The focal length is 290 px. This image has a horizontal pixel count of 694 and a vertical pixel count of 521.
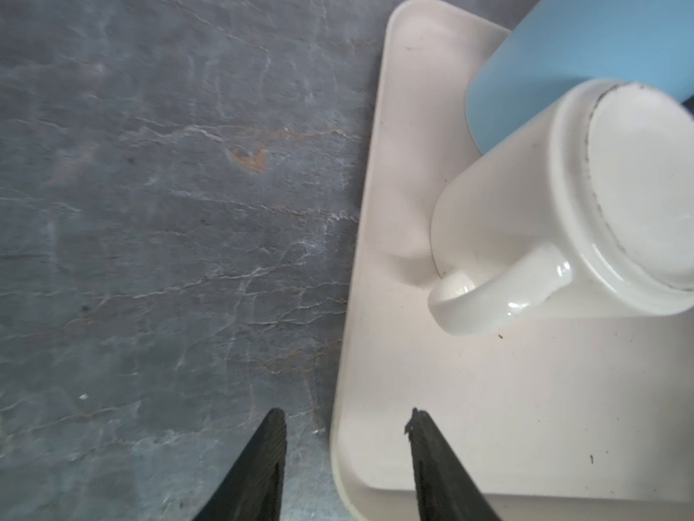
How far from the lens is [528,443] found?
15.9 centimetres

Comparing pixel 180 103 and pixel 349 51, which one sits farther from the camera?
pixel 349 51

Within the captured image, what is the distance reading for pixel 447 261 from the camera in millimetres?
150

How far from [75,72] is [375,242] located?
0.16m

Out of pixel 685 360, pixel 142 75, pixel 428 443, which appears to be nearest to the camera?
pixel 428 443

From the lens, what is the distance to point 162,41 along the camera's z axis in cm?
14.9

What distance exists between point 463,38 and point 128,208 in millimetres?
222

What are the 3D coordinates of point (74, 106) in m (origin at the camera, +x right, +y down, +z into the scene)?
(-0.126, -0.067, 0.135)

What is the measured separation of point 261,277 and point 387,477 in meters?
0.11

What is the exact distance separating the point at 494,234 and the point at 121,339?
0.524 feet

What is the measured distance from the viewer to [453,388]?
0.15 metres

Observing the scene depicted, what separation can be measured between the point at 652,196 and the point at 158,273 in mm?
190

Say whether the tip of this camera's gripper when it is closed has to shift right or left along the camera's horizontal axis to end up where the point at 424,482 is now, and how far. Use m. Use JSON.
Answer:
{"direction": "right", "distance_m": 0.020}

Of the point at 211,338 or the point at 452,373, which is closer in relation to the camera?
the point at 211,338

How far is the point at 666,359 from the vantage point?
7.52 inches

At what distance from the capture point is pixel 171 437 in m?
0.12

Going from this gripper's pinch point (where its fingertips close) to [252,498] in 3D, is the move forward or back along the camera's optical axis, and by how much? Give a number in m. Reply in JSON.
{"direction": "back", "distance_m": 0.030}

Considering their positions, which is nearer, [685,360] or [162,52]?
[162,52]

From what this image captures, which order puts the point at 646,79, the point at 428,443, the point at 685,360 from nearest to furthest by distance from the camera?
the point at 428,443 → the point at 646,79 → the point at 685,360

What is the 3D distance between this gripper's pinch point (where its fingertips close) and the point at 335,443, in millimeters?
49

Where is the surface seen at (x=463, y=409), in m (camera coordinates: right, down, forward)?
(0.061, 0.073, 0.152)

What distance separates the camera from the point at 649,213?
0.09 meters

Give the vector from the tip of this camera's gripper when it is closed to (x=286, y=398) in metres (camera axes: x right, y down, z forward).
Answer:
(-0.028, 0.009, 0.040)

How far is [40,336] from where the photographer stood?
11.8 centimetres

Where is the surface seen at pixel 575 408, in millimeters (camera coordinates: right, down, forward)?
(134, 81, 169)

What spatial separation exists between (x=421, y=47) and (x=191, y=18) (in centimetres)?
13.4

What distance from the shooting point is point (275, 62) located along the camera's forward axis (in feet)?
0.53
